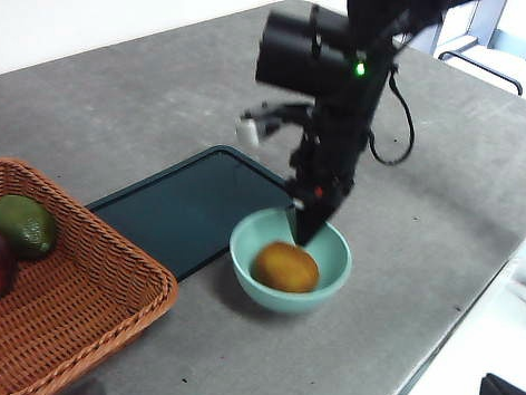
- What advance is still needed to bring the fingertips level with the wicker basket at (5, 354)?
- 29.8 centimeters
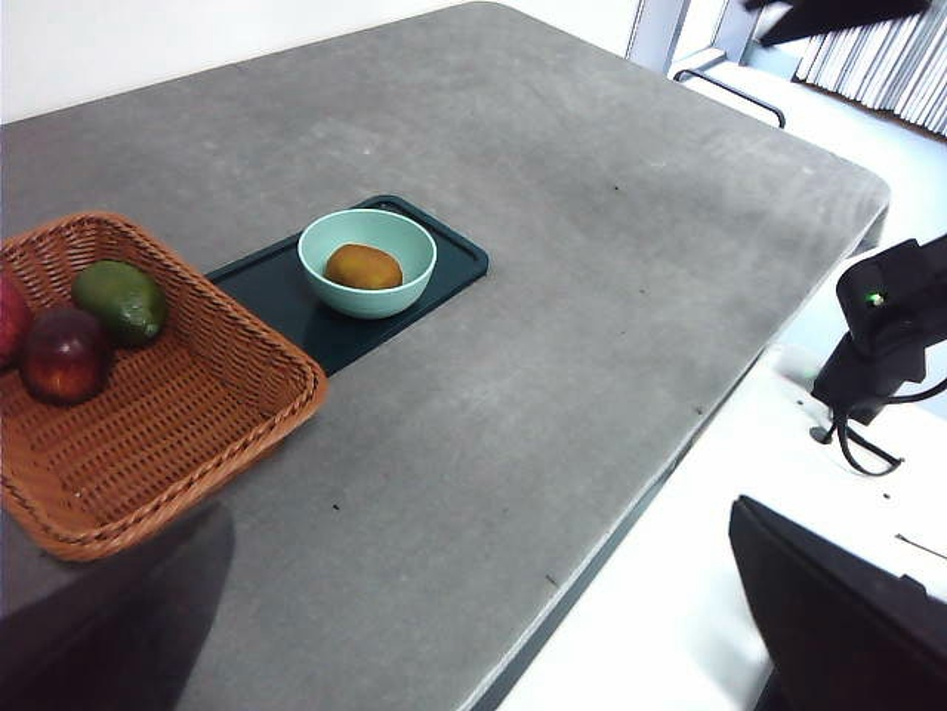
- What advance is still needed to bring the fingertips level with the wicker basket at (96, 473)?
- 29.5 centimeters
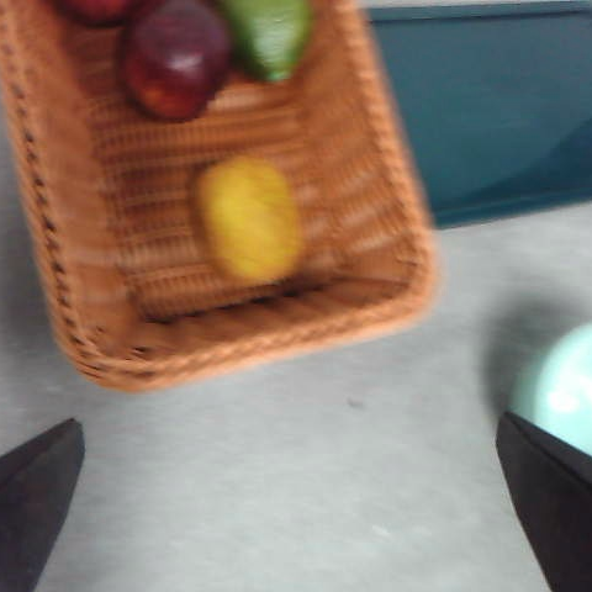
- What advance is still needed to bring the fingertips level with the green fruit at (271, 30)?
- 24.4 centimeters
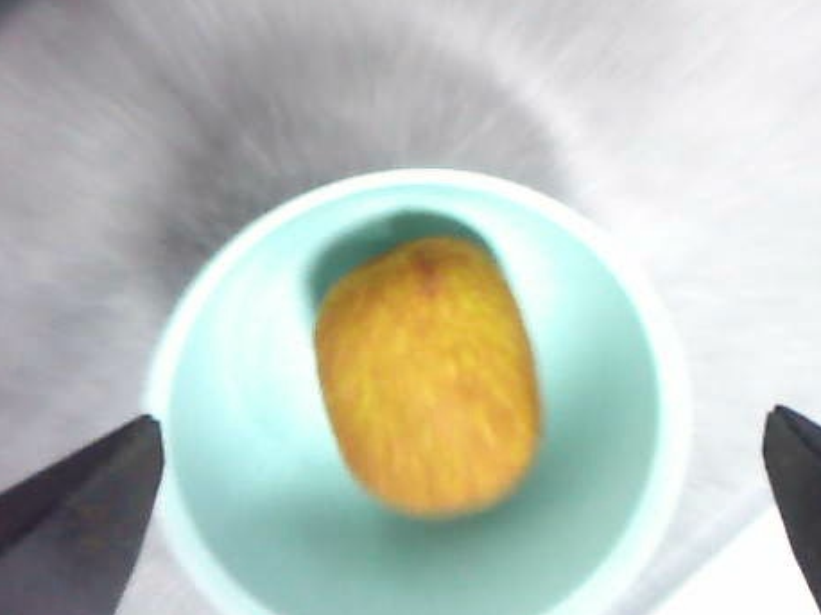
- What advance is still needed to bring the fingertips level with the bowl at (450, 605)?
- 6.1 centimeters
